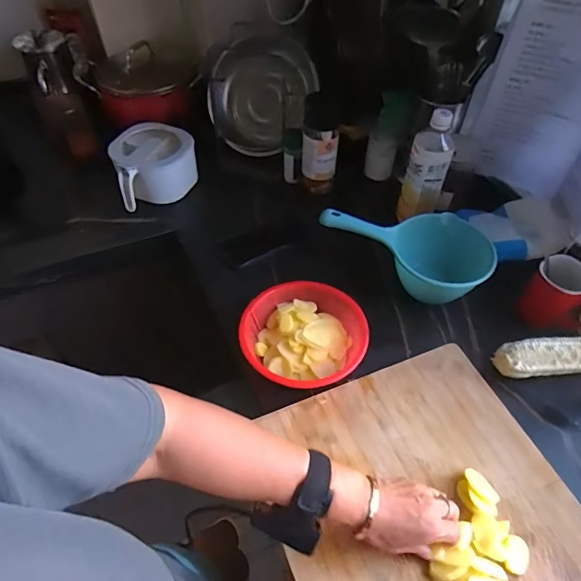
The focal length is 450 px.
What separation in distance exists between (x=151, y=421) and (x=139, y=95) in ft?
2.684

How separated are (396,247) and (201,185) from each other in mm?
416

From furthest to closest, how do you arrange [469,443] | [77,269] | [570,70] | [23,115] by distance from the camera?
[23,115] > [77,269] > [570,70] > [469,443]

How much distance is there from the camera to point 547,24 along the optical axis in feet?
2.197

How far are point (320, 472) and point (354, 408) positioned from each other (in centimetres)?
19.3

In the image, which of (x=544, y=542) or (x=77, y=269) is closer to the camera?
(x=544, y=542)

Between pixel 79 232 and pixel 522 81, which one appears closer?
pixel 522 81

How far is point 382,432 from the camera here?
0.559 metres

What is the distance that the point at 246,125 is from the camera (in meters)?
0.972

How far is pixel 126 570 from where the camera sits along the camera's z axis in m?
0.301

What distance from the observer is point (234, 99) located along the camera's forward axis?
3.095ft

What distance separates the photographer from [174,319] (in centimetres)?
74.5

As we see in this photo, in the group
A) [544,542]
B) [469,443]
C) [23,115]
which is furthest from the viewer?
[23,115]

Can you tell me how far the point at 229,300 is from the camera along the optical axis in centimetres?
75.9

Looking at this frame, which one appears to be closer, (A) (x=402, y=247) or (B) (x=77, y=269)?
(A) (x=402, y=247)

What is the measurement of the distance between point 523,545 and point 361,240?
49.5 centimetres

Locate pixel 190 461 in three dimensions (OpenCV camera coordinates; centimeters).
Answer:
(-8.1, 14.0, 35.2)

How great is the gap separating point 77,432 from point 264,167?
746mm

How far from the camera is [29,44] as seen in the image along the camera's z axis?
97.9cm

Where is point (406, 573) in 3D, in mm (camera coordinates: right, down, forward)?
(126, 308, 451)

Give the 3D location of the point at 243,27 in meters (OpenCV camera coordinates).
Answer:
(-0.087, -0.485, 0.893)

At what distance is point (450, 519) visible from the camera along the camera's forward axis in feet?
1.412

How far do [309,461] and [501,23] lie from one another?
30.38 inches
